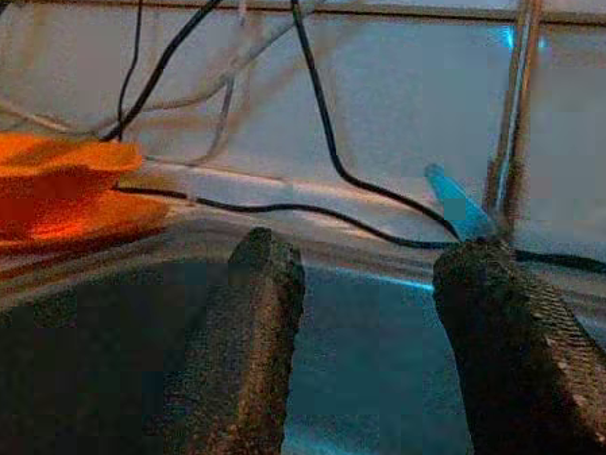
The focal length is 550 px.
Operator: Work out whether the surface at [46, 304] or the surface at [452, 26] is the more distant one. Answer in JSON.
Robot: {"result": "surface at [452, 26]"}
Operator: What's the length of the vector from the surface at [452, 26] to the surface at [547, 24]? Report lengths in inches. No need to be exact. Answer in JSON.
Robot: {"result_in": 3}
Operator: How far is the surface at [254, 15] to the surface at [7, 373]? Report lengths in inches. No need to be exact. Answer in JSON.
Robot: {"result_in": 14}
